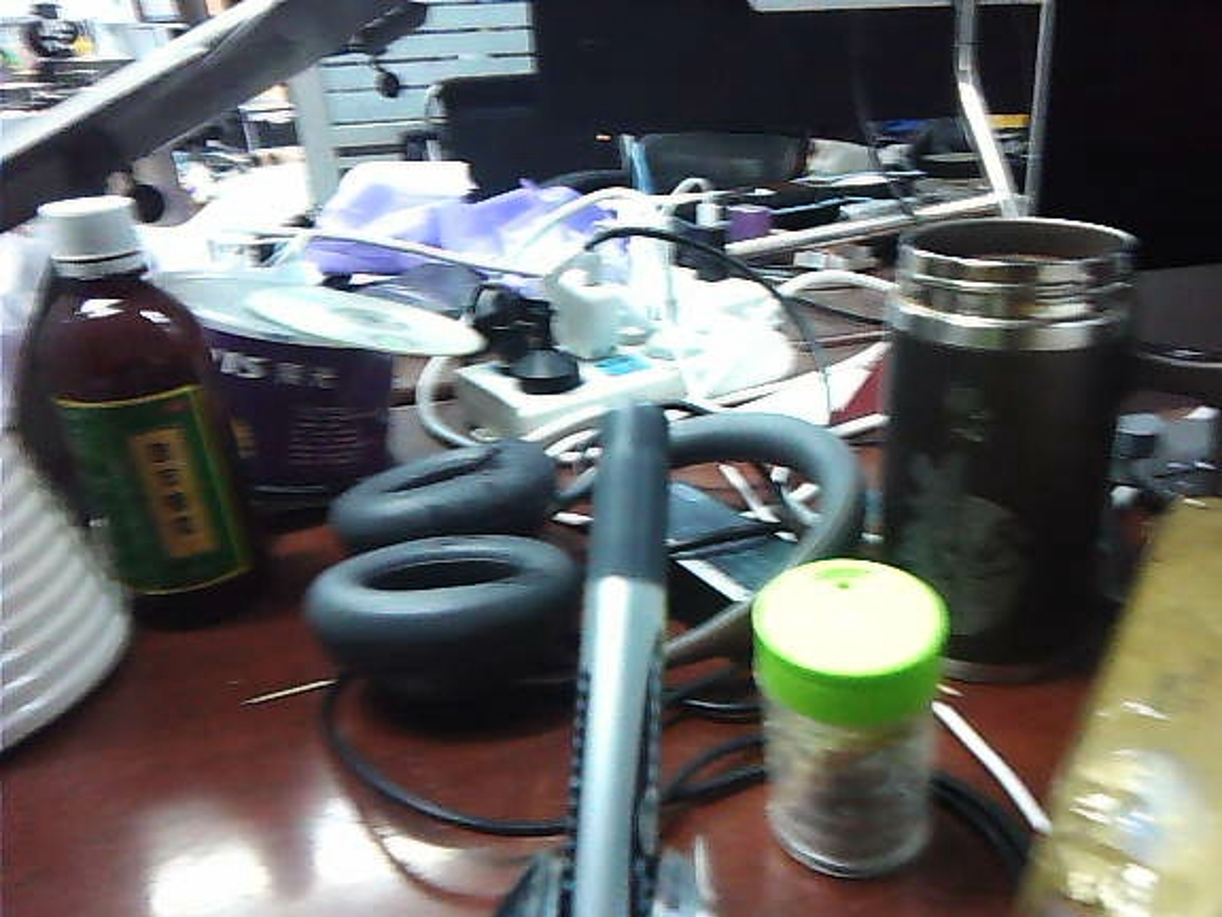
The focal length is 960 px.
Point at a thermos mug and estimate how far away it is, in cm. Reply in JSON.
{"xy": [1015, 351], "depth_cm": 30.6}
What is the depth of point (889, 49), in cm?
83.7
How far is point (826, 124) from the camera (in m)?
0.867
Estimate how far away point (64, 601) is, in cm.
37.2
